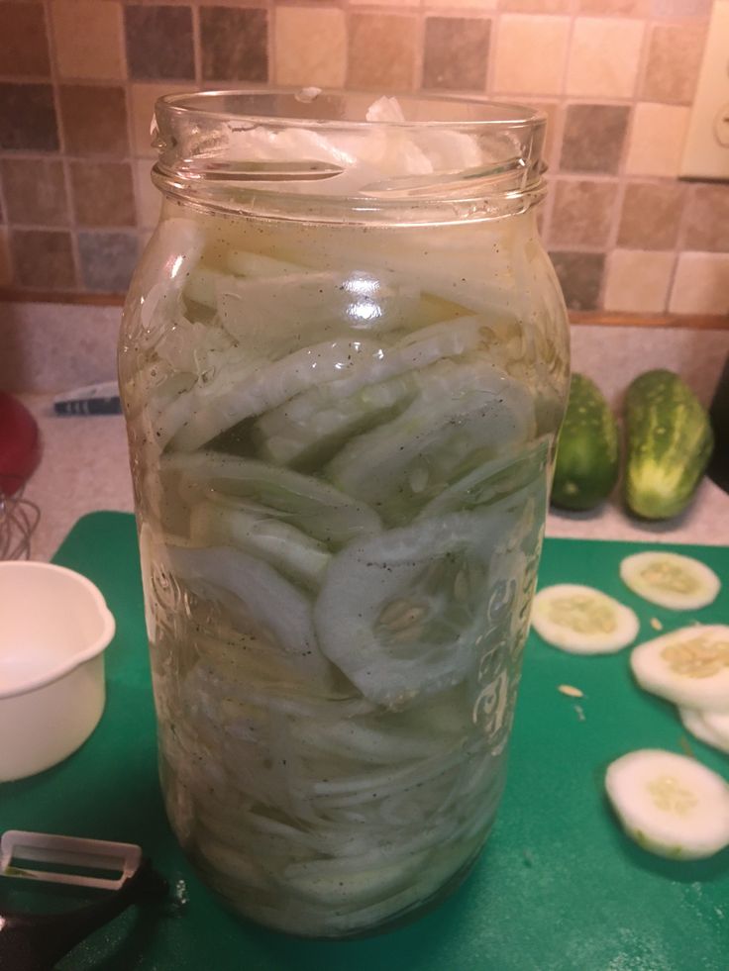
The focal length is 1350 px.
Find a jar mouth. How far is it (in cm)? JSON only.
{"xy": [346, 150], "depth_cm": 34.7}
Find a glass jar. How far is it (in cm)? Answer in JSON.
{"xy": [340, 490], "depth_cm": 34.2}
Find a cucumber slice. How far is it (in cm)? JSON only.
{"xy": [262, 387], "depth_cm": 33.4}
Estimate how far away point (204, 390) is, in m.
0.344
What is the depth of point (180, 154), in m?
0.354
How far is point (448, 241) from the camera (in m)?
0.344
